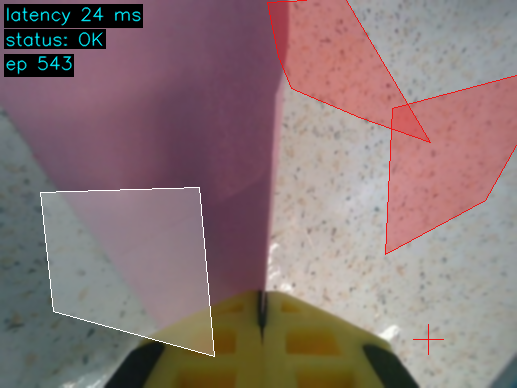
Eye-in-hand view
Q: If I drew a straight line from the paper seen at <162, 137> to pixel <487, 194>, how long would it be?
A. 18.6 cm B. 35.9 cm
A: A
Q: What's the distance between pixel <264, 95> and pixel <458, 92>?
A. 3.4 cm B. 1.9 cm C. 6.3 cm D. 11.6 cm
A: D
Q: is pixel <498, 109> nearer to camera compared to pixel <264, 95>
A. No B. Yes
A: A
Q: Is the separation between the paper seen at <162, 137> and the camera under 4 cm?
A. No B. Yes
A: A
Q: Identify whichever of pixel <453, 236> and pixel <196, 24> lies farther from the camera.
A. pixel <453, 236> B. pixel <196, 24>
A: A
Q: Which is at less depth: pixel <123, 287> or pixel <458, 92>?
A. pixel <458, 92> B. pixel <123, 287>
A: B
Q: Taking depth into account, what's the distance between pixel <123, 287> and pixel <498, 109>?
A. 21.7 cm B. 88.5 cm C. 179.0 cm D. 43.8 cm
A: A
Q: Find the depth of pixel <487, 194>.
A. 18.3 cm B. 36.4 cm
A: A
